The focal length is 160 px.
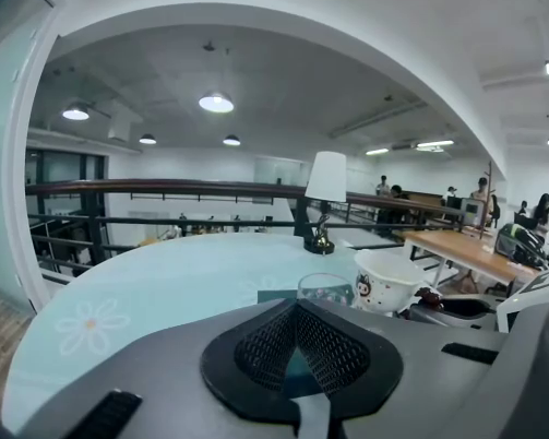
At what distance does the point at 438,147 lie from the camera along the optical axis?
3.328 meters

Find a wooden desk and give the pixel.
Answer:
(474,250)

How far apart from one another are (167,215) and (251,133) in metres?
4.187

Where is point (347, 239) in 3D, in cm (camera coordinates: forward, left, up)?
(409.5, -192.9, -54.3)

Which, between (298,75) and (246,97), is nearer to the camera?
(298,75)

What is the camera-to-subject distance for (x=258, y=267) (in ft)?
1.558

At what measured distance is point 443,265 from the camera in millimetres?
1251

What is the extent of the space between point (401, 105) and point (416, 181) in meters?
2.910

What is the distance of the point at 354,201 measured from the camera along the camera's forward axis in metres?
1.027

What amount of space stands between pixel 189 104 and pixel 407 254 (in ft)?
19.340

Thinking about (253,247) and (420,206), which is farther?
(420,206)

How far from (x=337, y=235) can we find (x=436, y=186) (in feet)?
12.523

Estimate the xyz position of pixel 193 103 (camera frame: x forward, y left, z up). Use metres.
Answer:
(3.983, 2.387, 3.307)

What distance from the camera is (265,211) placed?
610.6 cm

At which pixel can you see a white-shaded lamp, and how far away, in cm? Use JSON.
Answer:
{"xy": [324, 178], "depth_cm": 55.3}

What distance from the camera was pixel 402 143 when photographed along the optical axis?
4.393 metres

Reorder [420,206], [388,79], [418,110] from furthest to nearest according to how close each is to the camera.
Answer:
[418,110] > [388,79] > [420,206]

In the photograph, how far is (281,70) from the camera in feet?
8.950

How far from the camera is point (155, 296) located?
0.980ft
